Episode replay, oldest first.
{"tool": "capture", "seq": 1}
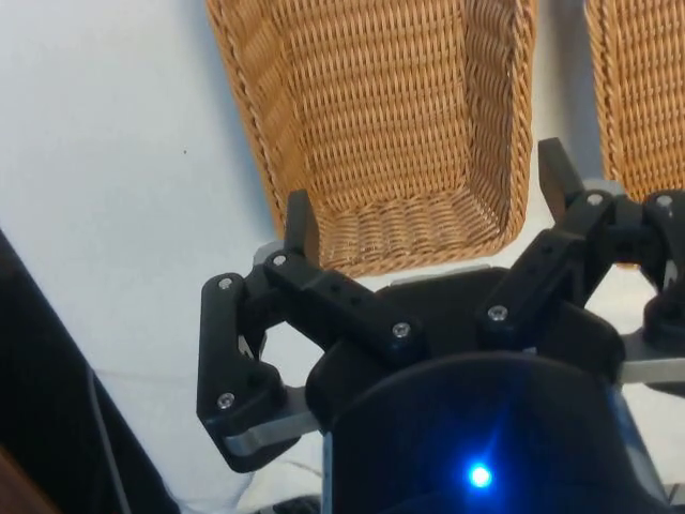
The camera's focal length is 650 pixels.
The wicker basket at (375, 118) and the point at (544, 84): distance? Close to 5.3 in.
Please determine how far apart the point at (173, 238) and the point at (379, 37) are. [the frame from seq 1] About 10.3 in apart.
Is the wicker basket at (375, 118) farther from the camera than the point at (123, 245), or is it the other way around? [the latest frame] The point at (123, 245), it's more distant.
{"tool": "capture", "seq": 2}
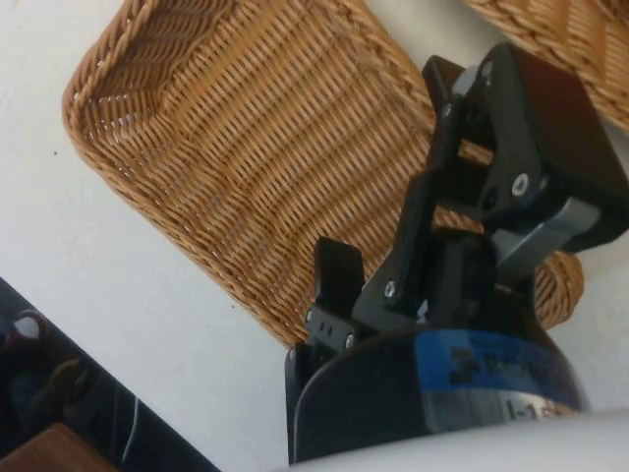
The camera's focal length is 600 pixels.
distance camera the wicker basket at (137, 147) About 15.7 in.
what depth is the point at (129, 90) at About 15.1 in.
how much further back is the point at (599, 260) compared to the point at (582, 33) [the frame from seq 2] by 4.1 in
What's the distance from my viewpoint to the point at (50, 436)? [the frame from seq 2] 29.4 in from the camera.
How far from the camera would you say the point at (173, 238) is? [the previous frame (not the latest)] 23.5 in from the camera.
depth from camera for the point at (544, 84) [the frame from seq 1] Somewhere near 20.0 in.
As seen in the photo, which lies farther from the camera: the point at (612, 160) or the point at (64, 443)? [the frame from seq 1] That would be the point at (64, 443).
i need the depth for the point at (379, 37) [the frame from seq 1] Depth: 18.4 in.
